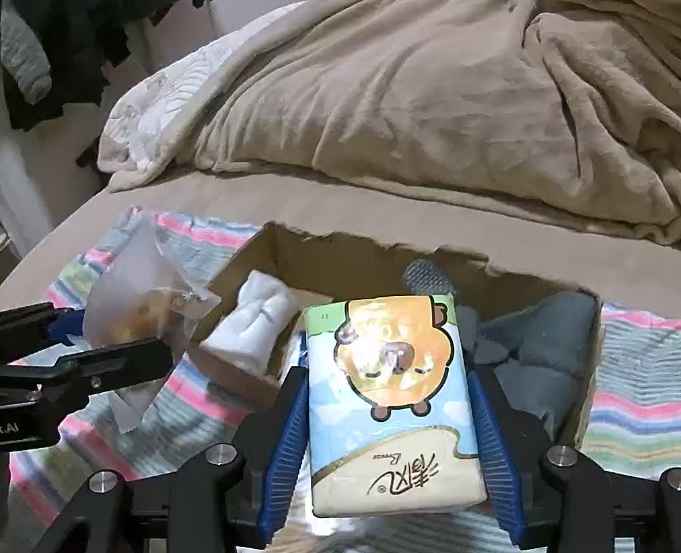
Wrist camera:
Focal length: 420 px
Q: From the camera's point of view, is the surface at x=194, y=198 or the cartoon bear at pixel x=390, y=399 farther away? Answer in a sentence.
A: The surface at x=194, y=198 is farther.
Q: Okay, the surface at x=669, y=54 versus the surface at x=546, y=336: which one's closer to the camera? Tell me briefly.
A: The surface at x=546, y=336, by the look of it.
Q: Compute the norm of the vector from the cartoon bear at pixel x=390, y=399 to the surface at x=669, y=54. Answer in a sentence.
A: I get 43.3 cm.
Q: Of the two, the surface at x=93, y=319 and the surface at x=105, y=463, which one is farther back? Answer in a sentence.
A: The surface at x=105, y=463, it's more distant.
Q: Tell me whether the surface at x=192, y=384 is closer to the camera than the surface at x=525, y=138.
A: yep
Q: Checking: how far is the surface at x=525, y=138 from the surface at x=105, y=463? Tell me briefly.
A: approx 47.8 cm
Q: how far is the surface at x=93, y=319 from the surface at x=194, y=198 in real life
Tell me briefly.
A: Close to 44.2 cm.
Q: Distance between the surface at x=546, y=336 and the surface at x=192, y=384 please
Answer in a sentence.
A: That's roughly 26.0 cm.
